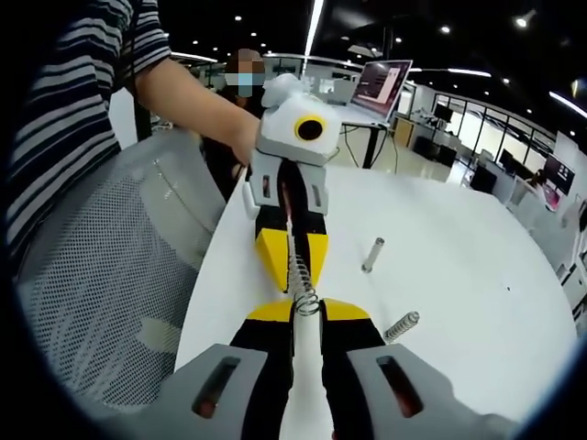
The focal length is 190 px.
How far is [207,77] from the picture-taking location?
12.398ft

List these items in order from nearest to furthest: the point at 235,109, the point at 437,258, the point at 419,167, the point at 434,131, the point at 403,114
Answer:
the point at 235,109
the point at 437,258
the point at 419,167
the point at 434,131
the point at 403,114

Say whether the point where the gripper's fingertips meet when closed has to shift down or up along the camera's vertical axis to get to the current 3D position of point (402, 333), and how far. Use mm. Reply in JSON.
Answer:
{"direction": "down", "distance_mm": 63}

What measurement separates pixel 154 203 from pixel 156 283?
111 mm

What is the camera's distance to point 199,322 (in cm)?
17.4

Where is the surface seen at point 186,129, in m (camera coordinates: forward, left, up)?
(0.265, 0.196, 0.150)

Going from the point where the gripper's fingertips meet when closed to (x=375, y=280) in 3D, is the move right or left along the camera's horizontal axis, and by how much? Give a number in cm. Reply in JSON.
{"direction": "right", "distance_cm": 10.0}

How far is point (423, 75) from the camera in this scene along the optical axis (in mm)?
3632

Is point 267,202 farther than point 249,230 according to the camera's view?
No

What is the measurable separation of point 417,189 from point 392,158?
331.1cm

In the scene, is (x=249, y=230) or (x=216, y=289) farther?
(x=249, y=230)

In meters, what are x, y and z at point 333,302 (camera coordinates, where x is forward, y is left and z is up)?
(0.104, -0.018, -0.049)

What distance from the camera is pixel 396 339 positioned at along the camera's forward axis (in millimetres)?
177

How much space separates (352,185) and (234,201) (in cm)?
28.9

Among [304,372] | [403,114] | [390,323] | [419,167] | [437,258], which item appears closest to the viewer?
[304,372]

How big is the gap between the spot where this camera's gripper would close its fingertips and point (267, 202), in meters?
0.089

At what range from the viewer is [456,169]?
12.399 ft

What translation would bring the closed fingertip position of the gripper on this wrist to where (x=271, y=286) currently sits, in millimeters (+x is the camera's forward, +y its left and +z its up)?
(104, 41, -24)

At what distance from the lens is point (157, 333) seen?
155 mm

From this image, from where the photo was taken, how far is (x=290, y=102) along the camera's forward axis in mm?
149

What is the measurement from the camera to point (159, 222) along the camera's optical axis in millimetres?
219

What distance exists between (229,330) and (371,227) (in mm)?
289

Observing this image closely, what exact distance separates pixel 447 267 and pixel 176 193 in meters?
0.479

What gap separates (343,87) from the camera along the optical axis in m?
4.204

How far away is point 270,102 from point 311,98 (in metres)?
0.040

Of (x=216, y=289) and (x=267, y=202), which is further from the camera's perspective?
(x=216, y=289)

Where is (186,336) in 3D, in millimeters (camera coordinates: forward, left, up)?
(155, 126, -131)
